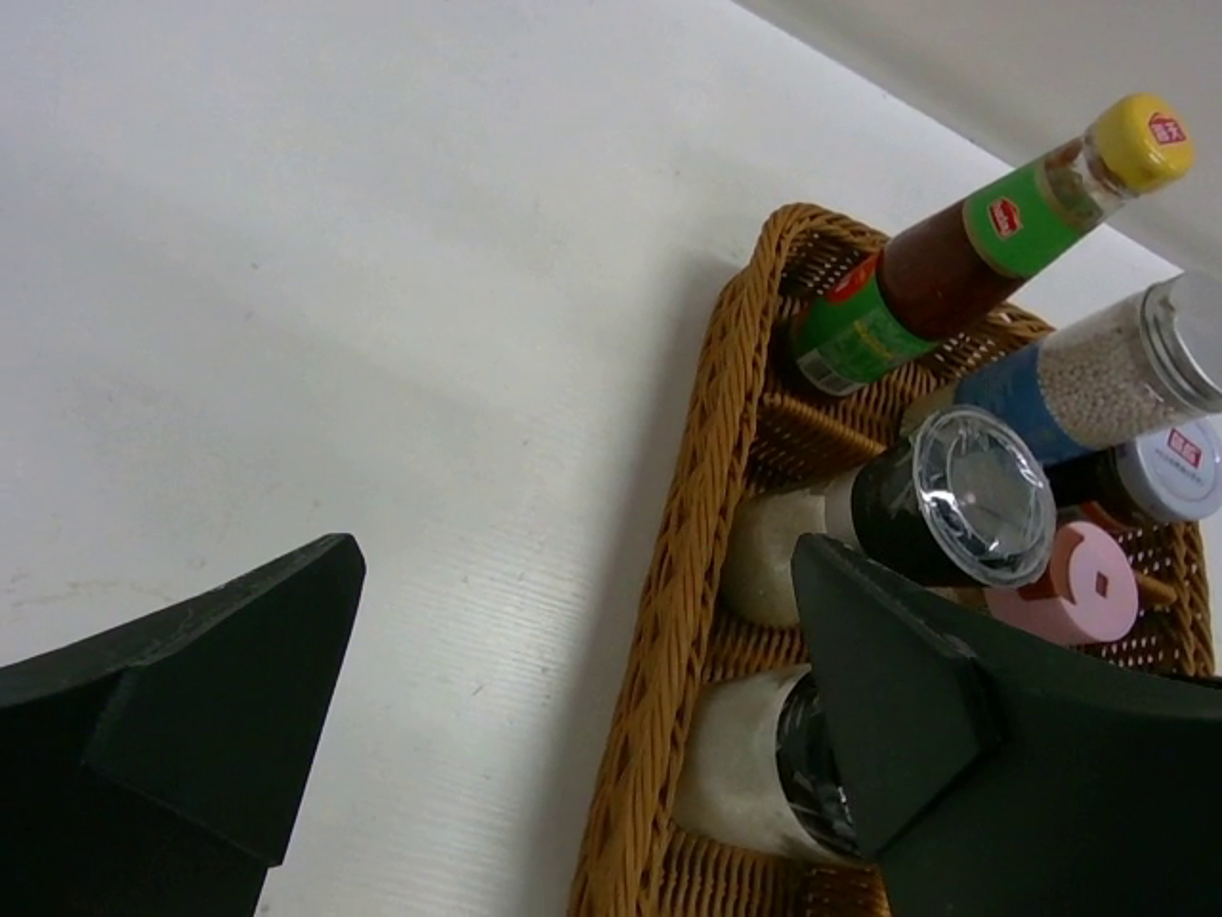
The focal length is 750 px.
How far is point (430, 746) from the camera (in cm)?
28.5
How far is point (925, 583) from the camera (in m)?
0.26
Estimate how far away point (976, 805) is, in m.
0.08
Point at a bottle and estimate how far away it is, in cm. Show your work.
Position in the image: (951, 266)
Opposite edges: (959, 201), (1018, 285)
Size in pixels = sqrt((1018 - 959)^2 + (285 - 201)^2) = 103 px
Physical size ≈ 4.1 cm
Distance = focal length * physical size / size in pixels = 750 * 4.1 / 103 = 29.9 cm
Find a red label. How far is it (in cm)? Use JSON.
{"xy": [1165, 128], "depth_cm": 24.6}
